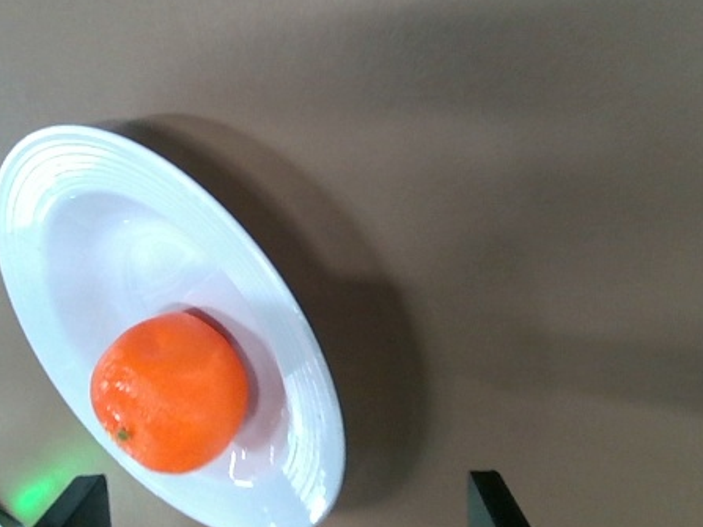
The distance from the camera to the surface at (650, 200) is 0.168 m.
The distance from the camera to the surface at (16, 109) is 0.312 m.
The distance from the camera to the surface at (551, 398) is 0.214 m.
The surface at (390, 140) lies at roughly 0.202 m from the camera.
